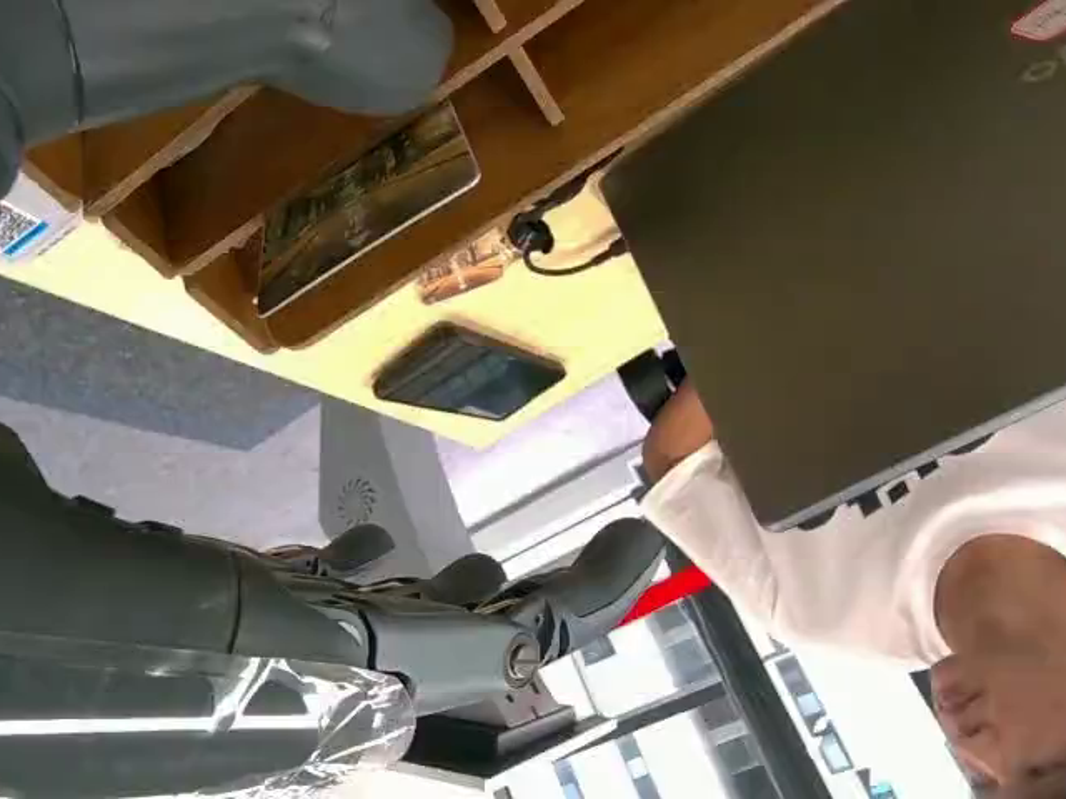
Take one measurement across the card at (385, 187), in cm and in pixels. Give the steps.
Physical size ≈ 5.3 cm
Opposite edges: (261, 266), (465, 138)
Apparent size = √((465 - 261)² + (266 - 138)²) = 241 px
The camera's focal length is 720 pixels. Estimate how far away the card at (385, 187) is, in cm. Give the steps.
Depth = focal length · physical size / apparent size = 720 · 5.3 / 241 = 15.8 cm
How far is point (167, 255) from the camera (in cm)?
18.2
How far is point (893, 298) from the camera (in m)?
0.232
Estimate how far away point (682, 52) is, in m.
0.167
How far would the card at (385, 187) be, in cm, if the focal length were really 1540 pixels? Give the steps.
Depth = focal length · physical size / apparent size = 1540 · 5.3 / 241 = 33.9 cm
